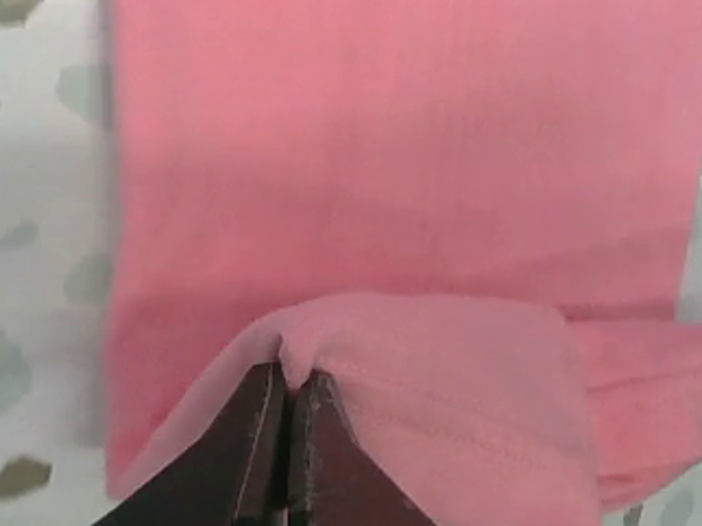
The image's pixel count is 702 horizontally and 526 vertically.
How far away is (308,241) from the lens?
24.4 centimetres

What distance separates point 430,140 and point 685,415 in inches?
4.12

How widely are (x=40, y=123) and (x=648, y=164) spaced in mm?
198

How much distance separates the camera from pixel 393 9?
244mm

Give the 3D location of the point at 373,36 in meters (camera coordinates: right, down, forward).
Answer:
(0.007, -0.065, 0.243)

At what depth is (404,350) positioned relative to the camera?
0.176 meters

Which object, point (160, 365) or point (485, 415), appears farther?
point (160, 365)

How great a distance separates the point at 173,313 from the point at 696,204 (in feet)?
0.628

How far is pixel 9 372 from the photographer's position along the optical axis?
0.715 feet

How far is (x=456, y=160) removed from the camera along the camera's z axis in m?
0.260

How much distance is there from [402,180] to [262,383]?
0.133 metres

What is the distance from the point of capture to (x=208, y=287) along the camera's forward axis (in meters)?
0.234

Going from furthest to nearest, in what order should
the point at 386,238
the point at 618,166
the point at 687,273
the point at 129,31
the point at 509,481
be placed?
the point at 687,273, the point at 618,166, the point at 386,238, the point at 129,31, the point at 509,481

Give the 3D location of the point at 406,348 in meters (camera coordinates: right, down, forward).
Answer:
(0.012, 0.018, 0.178)

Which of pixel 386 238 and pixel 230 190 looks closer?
pixel 230 190

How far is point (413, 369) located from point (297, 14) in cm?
11.2

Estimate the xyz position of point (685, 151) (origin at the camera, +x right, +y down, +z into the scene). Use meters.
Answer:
(0.118, -0.039, 0.299)

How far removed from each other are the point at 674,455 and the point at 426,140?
0.111m

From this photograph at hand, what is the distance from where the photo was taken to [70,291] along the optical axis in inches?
8.69

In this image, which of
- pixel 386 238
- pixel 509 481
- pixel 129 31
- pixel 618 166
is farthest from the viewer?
pixel 618 166

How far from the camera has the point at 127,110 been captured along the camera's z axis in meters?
0.218

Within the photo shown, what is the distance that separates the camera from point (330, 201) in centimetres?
24.5

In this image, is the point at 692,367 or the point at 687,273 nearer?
the point at 692,367
